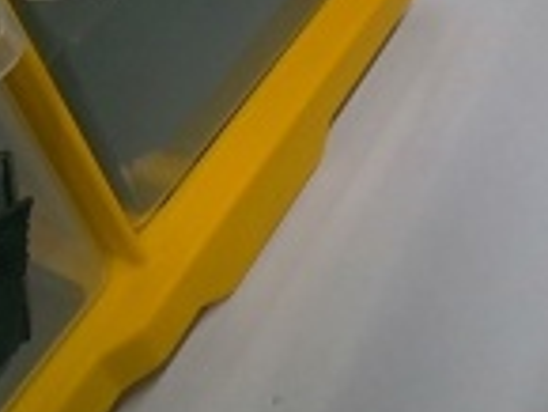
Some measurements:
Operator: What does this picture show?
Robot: It shows a close-up of part of a yellow plastic object with see-through sections, against a plain pale surface.
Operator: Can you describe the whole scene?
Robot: A yellow plastic frame with clear or grey panels runs diagonally across the left side of the view. Something dark green is partly visible at the left edge, behind a clear panel. The rest of the view is a plain, pale surface.
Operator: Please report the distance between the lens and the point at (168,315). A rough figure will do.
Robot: Approx. 19 cm.
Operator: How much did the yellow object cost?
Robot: Can't tell from the photo.
